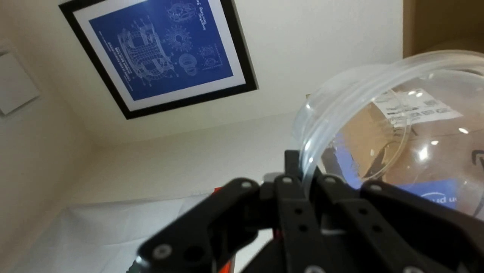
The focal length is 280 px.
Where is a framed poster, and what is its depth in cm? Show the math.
Location: (163, 44)
Endpoints: (92, 61), (239, 27)
Size in pixels = sqrt((239 - 92)^2 + (61 - 27)^2) = 151 px
Actual size: about 75.4 cm
Distance from the camera = focal length * actual size / size in pixels = 280 * 75.4 / 151 = 139.8 cm
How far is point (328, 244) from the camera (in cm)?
8.9
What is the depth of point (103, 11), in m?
1.263
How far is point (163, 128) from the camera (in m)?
1.538
